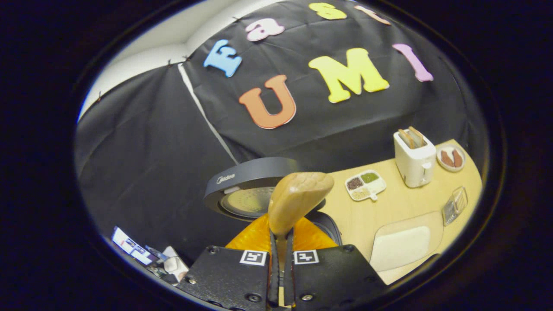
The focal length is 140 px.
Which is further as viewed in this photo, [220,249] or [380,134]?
[380,134]

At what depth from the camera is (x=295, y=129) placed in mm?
781

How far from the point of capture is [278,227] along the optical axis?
94mm

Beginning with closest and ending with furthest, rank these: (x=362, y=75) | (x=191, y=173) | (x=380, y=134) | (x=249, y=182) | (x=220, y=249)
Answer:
1. (x=220, y=249)
2. (x=249, y=182)
3. (x=362, y=75)
4. (x=380, y=134)
5. (x=191, y=173)

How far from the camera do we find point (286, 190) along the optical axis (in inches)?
3.12

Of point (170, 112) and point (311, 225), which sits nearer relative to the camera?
point (311, 225)

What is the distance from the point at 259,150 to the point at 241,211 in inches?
24.77

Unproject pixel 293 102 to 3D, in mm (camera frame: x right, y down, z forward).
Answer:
(84, -347, 709)

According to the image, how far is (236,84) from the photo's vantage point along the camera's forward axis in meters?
0.731

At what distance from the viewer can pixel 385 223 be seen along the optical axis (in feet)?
1.015

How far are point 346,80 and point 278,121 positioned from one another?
0.479 m

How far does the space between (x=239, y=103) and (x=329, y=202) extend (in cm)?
81.4

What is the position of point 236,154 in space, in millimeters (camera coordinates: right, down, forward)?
(-308, -28, 979)

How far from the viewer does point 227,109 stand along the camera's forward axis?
2.746 feet

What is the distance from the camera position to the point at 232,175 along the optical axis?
0.195 metres

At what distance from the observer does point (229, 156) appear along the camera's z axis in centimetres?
93.0

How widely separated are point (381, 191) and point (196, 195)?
1128mm
